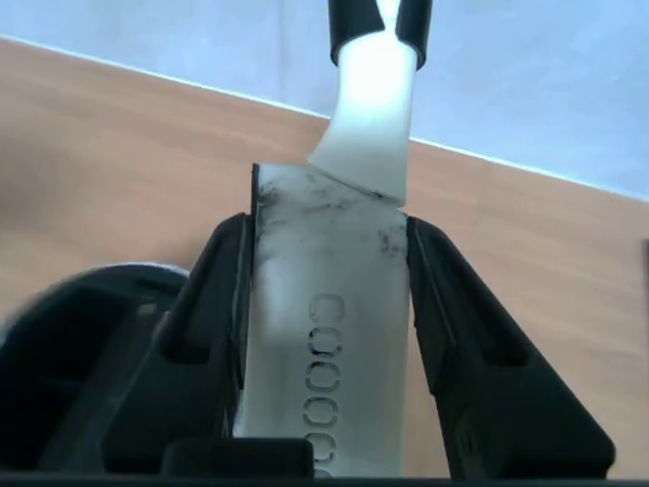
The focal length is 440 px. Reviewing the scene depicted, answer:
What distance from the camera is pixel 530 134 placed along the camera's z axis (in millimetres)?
572

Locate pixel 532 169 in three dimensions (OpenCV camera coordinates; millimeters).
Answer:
(275, -98, 607)

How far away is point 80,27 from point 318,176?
75.6 cm

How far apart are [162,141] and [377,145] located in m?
0.596

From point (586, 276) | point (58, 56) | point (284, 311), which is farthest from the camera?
point (58, 56)

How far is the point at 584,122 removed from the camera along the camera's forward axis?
1.775ft

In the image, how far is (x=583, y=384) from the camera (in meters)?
0.459

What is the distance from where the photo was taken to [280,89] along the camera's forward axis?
648mm

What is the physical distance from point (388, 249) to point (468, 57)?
0.481 meters

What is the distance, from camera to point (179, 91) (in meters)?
0.693

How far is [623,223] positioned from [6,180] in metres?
0.850

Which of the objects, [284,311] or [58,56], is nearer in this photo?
[284,311]

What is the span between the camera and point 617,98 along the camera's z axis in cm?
51.1

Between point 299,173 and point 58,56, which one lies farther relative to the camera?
point 58,56

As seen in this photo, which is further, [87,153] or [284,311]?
[87,153]

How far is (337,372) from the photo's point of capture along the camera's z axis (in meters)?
0.116

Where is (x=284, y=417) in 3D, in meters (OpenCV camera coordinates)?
(-0.010, 0.045, 0.113)

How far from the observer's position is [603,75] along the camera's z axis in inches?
19.58

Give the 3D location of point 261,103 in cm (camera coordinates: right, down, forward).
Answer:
(-9.7, -21.4, 67.4)

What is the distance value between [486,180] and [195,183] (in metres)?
0.398

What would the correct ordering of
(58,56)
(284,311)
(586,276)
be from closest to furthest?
(284,311)
(586,276)
(58,56)

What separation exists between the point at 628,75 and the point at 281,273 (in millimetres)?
533

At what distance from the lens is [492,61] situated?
521mm
